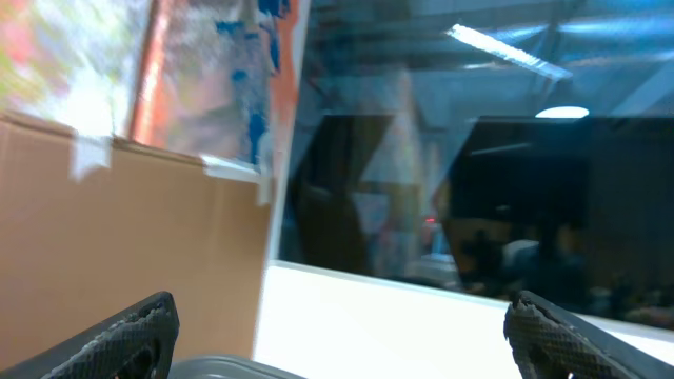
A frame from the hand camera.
Where along the depth axis is pixel x=197, y=192, counting from the camera? Answer: 70.0 cm
How far are pixel x=197, y=192 and pixel x=469, y=318 from each other? Answer: 64.0 cm
Give the depth of pixel x=469, y=318 relative to the camera. Answer: 74.5 cm
Could you work out the distance between pixel x=204, y=157 and pixel x=81, y=131? Answer: 24.0 cm
From the camera, how far is pixel x=603, y=264? Answer: 69.4 cm
